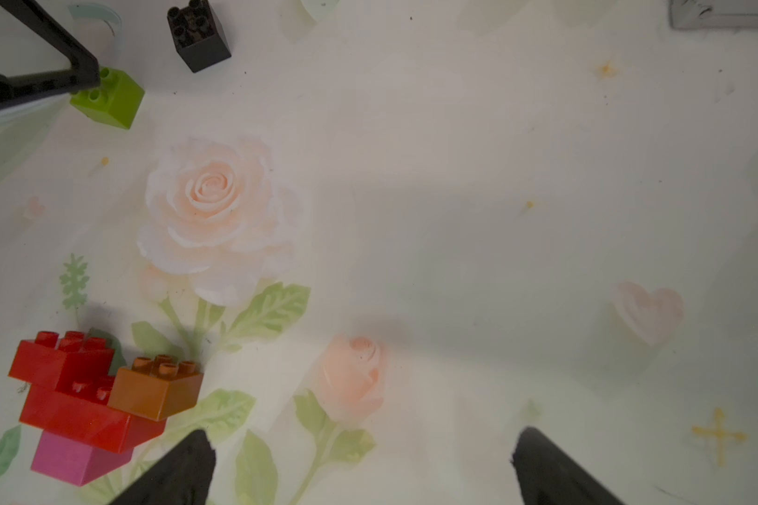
<question>Would nudging the pink brick @ (71, 461) a little to the left in the camera's view make the gap between the pink brick @ (71, 461) and the gripper smaller or larger?</question>
<answer>larger</answer>
<question>Does a band rising from the image's bottom edge touch the orange-brown brick @ (155, 390) before it touches the lime-green brick @ (111, 103)?</question>
<answer>yes</answer>
<question>Seen through the back of a slide of this image, which side holds the lime-green brick @ (111, 103), left or right?</question>
<answer>right</answer>
